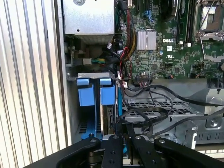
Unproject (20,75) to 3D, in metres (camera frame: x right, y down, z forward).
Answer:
(-0.218, -0.024, 0.327)

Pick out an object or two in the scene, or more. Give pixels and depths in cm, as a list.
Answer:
- disk [109,118]: 21.5 cm

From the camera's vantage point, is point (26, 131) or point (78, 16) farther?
point (26, 131)

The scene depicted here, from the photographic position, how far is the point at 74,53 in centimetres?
20.8

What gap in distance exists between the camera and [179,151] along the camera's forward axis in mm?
90

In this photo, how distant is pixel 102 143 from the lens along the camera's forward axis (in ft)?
0.349

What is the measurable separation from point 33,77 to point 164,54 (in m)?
0.320

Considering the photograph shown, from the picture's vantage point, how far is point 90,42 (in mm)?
264

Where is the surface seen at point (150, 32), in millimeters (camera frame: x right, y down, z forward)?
(89, -121, 313)

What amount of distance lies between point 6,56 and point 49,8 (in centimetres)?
14.8

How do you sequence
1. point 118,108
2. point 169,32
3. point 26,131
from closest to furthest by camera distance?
point 118,108
point 169,32
point 26,131

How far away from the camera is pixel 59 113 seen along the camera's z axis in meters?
0.351

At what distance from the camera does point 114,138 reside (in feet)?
0.369

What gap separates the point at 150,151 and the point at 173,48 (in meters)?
0.305

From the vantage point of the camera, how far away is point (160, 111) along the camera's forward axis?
0.982ft

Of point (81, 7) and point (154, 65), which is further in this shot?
point (154, 65)

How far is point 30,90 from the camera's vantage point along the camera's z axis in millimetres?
336

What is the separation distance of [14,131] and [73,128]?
8.67 inches
